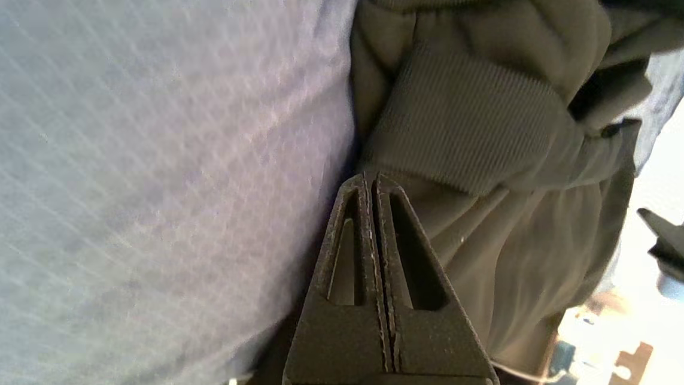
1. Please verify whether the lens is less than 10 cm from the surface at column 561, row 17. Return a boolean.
False
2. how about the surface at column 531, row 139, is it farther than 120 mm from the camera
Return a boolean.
True
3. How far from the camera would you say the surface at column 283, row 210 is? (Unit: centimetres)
20.1
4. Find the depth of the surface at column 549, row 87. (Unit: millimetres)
192
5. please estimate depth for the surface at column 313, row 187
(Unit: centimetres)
20.9
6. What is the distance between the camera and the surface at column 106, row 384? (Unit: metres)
0.178
